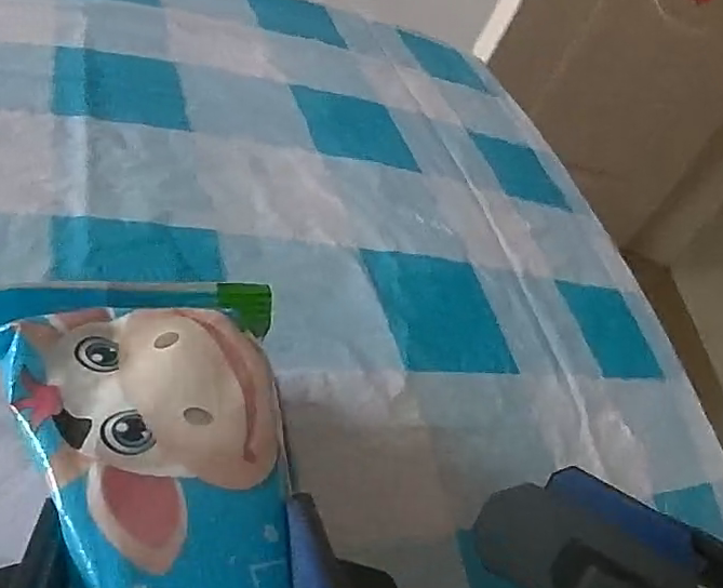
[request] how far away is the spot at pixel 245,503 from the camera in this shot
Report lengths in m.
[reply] About 0.108 m.
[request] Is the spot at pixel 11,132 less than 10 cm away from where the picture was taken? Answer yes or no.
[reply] No.
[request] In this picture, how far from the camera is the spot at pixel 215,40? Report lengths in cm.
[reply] About 31.4 cm.
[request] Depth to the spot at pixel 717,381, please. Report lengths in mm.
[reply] About 1733 mm.
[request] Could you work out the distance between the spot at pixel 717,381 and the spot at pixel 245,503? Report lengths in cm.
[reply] About 196.1 cm.
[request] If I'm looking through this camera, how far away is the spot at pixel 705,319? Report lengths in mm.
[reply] About 1828 mm.
